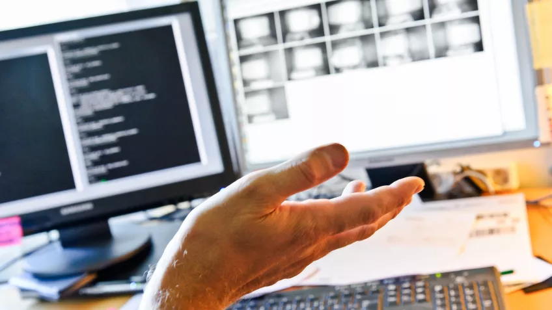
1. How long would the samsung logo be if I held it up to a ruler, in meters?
I make the samsung logo about 0.06 metres.
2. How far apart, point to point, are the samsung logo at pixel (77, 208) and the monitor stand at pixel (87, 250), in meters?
About 0.08 metres, straight-line.
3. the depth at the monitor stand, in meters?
1.31 metres or so.
